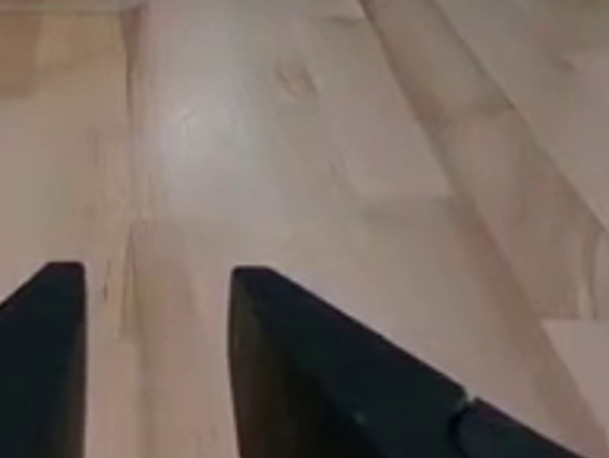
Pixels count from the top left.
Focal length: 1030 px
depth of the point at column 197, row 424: 12 inches
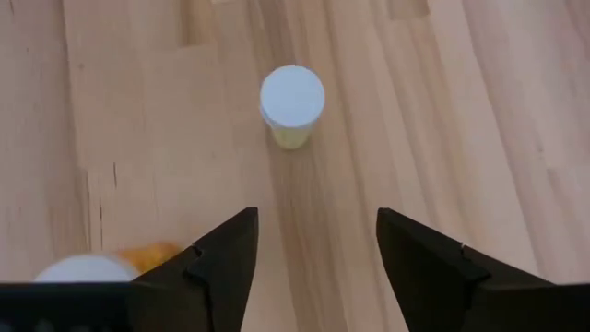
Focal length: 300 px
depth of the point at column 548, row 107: 7 inches
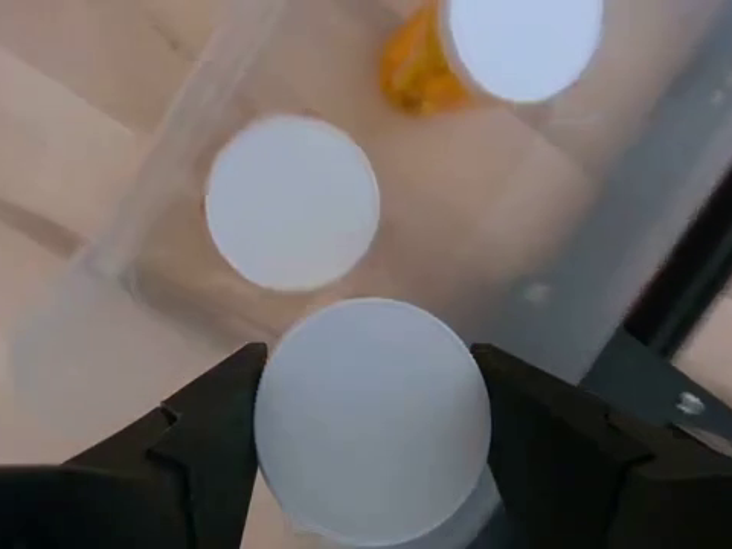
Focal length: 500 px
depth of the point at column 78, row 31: 6 inches
